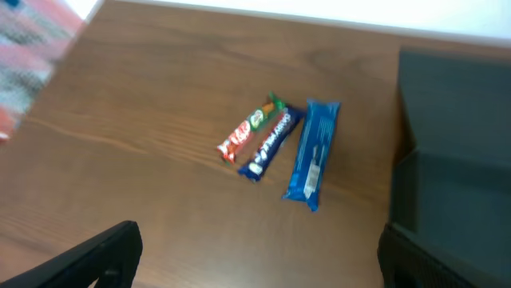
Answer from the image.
Depth-wise, along the approach, the blue packet @ x=318, y=131 lies in front of the fingers by 28.7 centimetres.
Seen from the wrist camera, the blue packet @ x=318, y=131 is offset from the fingertips by 9.1 centimetres to the right.
